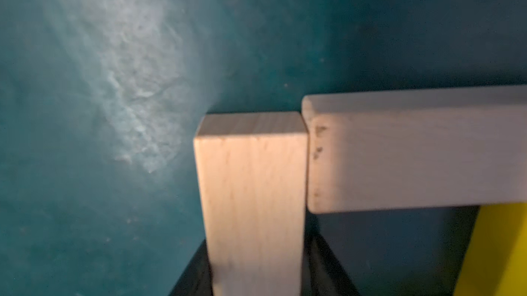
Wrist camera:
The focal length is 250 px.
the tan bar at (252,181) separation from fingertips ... 44 millimeters
